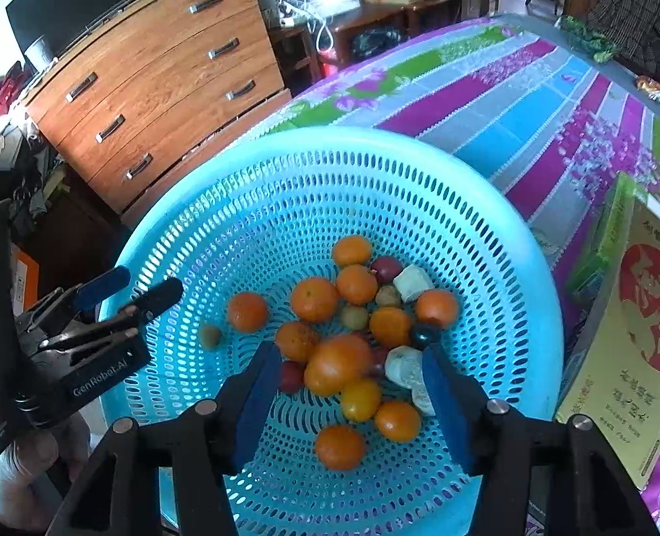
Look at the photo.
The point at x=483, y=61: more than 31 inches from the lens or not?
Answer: no
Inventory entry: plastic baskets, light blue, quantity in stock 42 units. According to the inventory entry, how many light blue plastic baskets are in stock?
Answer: 42 units
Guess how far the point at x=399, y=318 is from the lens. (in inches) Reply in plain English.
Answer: I'd say 9.9 inches.
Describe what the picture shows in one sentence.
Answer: An open black gripper with blue finger pads is held over a light blue plastic basket of small orange and dark red fruits and a few pale pieces, with a striped floral cloth and a wooden chest of drawers behind it.
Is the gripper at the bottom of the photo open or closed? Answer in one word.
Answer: Open
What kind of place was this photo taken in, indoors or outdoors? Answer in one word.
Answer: Indoors
